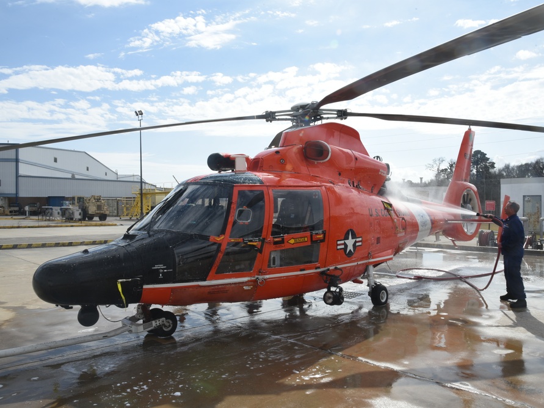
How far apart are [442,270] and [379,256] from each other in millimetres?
5054

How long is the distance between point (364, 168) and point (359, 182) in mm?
291

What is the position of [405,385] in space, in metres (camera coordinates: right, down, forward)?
(1.40, 1.90, 4.57)

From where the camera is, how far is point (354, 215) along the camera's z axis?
293 inches

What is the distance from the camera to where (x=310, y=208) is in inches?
262

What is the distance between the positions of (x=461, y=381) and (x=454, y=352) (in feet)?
3.19

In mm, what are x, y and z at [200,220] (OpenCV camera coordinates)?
(-940, 213, 5771)

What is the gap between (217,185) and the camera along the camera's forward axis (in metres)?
6.09

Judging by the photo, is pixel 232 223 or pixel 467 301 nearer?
pixel 232 223

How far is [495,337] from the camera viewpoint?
6260mm

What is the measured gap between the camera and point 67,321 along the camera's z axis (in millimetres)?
7293

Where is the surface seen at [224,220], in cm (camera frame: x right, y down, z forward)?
(-62, 22, 578)

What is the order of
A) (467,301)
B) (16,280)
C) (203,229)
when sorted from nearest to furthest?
(203,229) → (467,301) → (16,280)

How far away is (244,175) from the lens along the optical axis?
6481 millimetres

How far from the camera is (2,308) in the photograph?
8022 millimetres

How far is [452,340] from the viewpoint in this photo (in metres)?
6.11

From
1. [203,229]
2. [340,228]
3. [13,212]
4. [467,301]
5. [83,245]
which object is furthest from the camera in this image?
[13,212]

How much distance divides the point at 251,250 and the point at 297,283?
111 centimetres

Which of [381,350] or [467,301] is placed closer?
[381,350]

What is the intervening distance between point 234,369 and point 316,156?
3826 millimetres

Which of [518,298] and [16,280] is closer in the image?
[518,298]

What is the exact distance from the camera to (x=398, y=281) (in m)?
10.9

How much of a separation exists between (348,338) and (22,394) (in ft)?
13.3
